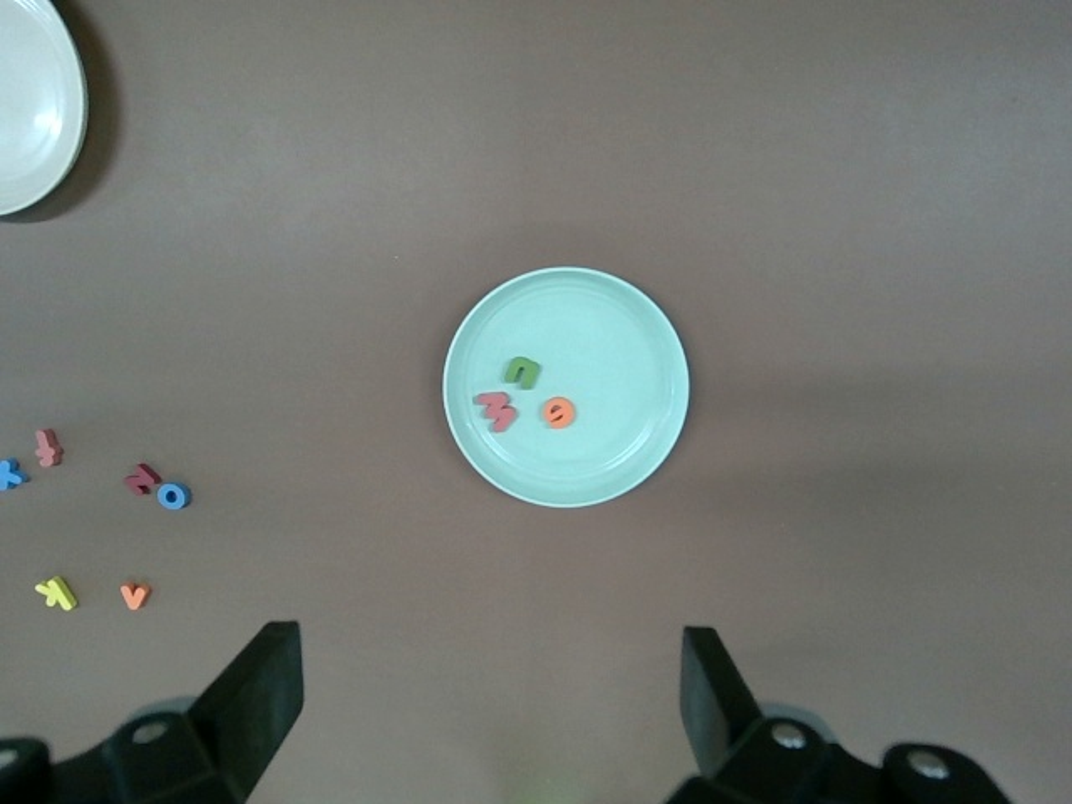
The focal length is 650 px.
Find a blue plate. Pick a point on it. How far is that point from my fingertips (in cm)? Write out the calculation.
Where the fingertips would meet: pixel (497, 640), depth ≈ 16.4 cm
Blue plate: pixel (605, 347), depth ≈ 53.4 cm
Forward = object depth − fingertip depth = 53.4 − 16.4 = 37.0 cm
Right of the fingertips ≈ 6.4 cm
Down from the fingertips ≈ -10.7 cm
Total distance = √(forward² + right² + down²) = √(37.0² + 6.4² + (-10.7)²) = 39.0 cm
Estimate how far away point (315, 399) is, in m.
0.562
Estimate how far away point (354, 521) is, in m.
0.586
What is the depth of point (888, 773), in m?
0.097
